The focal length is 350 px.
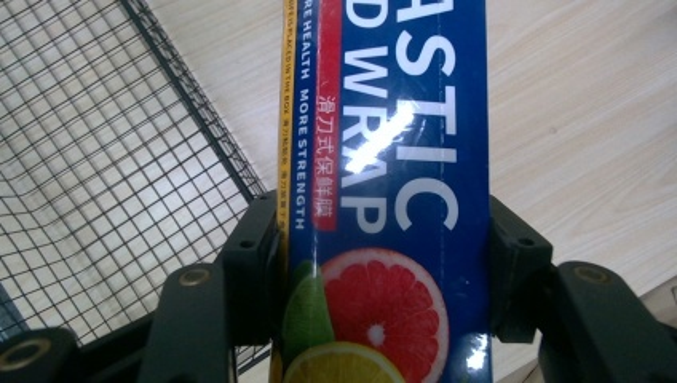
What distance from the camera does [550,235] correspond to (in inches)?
10.30

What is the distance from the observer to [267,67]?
0.246 metres

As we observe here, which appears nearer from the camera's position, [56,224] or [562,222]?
[56,224]

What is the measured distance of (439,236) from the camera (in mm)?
78

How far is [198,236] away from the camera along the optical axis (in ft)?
0.807

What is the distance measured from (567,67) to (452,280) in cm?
26.2

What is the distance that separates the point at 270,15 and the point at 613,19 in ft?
0.848

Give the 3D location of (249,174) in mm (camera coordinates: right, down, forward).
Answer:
(-62, -12, 247)

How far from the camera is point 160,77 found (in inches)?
9.45

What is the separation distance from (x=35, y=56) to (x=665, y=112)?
1.512 feet

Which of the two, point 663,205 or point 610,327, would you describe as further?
point 663,205

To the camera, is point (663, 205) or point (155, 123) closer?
point (155, 123)

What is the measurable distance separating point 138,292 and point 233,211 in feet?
0.291

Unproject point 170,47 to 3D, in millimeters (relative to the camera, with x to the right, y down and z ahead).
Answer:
(-116, -100, 240)

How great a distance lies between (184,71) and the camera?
0.240 meters

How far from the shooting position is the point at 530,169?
0.851 ft

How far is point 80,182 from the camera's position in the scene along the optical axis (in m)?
0.238
